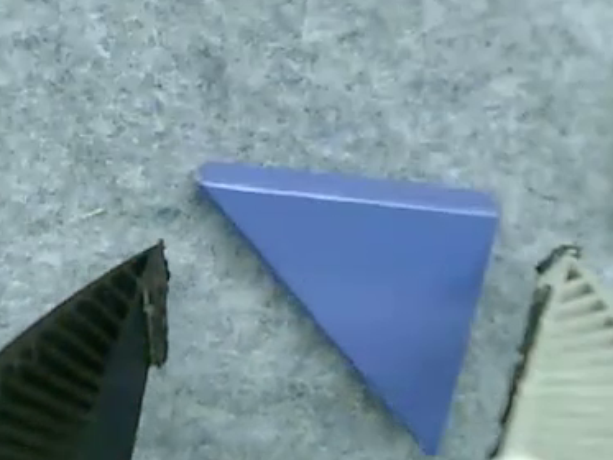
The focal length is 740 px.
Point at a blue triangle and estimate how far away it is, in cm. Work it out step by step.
Pixel: (365, 266)
Endpoints: (312, 315), (459, 189)
Span in pixels = sqrt((459 - 312)**2 + (315 - 189)**2) = 194 px
Physical span ~ 3.1 cm
Depth = focal length * physical span / span in pixels = 740 * 3.1 / 194 = 11.8 cm
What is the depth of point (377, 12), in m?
0.112
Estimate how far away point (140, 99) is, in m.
0.117
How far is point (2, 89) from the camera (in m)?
0.117
